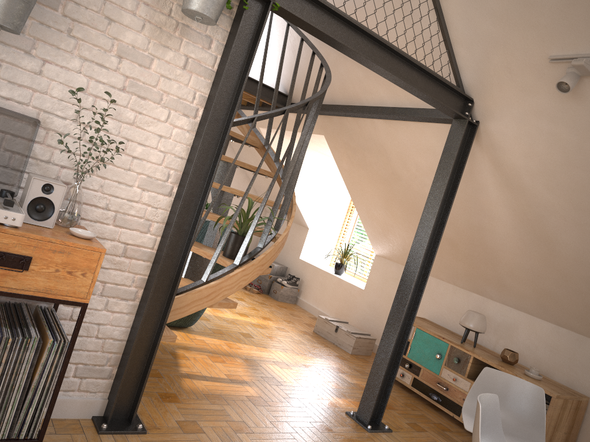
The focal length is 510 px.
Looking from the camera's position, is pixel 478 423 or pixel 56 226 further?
pixel 56 226

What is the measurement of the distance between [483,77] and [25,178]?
2.89 meters

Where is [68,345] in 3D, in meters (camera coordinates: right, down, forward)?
(-0.92, 0.59, 2.07)

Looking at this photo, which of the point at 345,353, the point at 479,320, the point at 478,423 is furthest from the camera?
the point at 345,353

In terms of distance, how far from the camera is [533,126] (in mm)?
3439

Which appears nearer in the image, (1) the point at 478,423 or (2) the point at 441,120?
(1) the point at 478,423

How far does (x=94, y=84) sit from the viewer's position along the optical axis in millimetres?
2362

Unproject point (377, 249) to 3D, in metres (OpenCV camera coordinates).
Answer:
(1.02, 0.62, 6.28)

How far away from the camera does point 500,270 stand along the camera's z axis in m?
4.65

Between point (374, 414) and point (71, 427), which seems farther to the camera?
point (374, 414)

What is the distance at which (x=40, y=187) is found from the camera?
206 cm

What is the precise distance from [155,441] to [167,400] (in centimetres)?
49

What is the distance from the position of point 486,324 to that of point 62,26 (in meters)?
4.17

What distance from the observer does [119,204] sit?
2.52 m

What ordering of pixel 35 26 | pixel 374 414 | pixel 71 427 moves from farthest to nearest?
pixel 374 414, pixel 71 427, pixel 35 26

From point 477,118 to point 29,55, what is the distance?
2.95m

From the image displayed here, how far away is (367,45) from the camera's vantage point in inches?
124

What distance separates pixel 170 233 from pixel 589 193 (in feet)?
8.97

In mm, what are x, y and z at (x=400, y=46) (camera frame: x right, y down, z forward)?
(814, -1185, 3950)

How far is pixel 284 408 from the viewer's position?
11.6 feet

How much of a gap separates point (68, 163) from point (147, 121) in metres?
0.42

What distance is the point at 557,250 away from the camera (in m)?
3.95

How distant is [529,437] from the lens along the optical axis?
2554 mm
